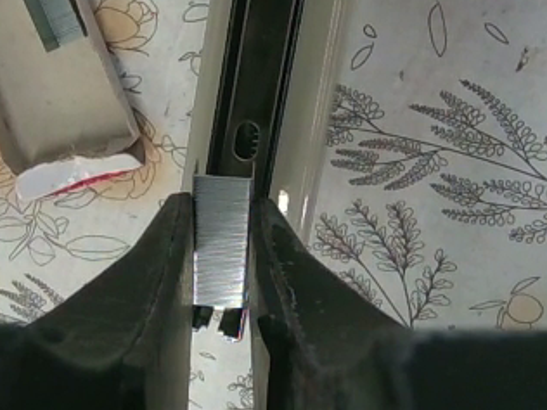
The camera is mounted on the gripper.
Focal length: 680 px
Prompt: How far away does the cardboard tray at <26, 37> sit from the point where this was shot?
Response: Looks like 0.180 meters.

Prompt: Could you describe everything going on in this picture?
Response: Two dark gripper fingers reach in from the bottom and pinch a shiny ridged strip over a long piece with a black channel and pale sides. An open cardboard box lies at the left. Everything rests on a light surface printed with line drawings of leaves and flowers.

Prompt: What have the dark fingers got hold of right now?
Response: They are gripping a silvery, finely ridged strip that looks like a stick of staples.

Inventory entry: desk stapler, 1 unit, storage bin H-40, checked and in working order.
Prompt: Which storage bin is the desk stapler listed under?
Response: Bin H-40

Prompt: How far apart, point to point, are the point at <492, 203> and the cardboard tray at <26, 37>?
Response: About 0.133 meters apart.

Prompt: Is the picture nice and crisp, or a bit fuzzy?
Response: It's a bit soft and grainy, especially on the gripper fingers near the bottom, though the main objects are still clear.

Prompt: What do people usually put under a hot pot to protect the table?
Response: A trivet or heat-proof mat

